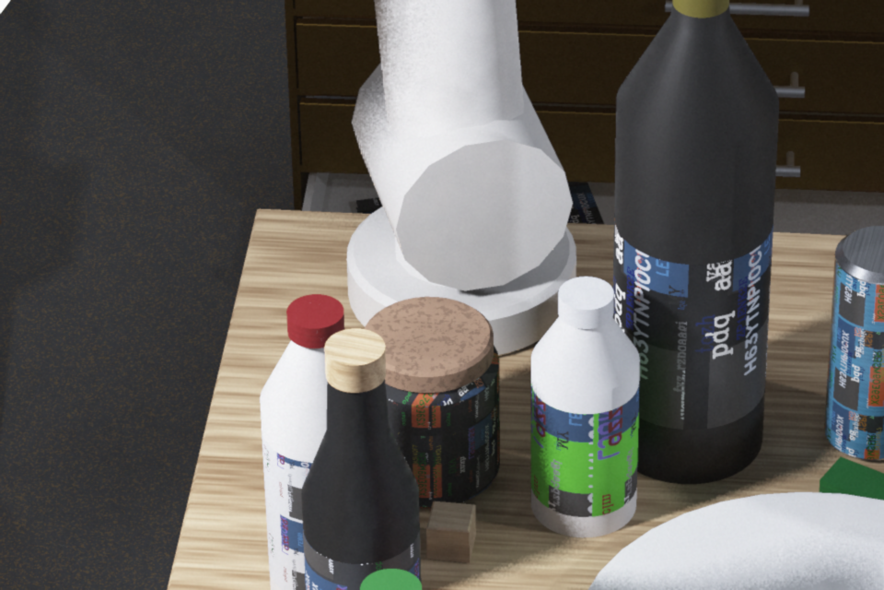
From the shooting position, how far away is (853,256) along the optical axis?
2031 mm

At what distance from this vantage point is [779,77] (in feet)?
11.978

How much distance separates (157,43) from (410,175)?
208.2cm

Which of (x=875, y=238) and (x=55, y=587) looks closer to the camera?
(x=875, y=238)

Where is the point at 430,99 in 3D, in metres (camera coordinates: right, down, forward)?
(-0.007, -0.112, 2.099)

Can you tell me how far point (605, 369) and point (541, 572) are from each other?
0.124m

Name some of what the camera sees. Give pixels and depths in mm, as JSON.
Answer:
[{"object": "block", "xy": [853, 480], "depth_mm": 2065}]

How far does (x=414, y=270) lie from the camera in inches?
86.03

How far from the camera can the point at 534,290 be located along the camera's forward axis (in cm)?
217.5

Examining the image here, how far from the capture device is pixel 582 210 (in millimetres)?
3847

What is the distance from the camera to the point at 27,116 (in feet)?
13.261

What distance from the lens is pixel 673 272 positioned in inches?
78.61

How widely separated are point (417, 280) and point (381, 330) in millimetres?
148

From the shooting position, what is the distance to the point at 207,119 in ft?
13.230

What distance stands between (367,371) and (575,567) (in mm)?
274

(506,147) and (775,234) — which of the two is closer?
(506,147)

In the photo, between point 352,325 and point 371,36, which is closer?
point 352,325

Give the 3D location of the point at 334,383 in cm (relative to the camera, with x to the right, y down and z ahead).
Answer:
(-5.3, 4.4, 181.2)
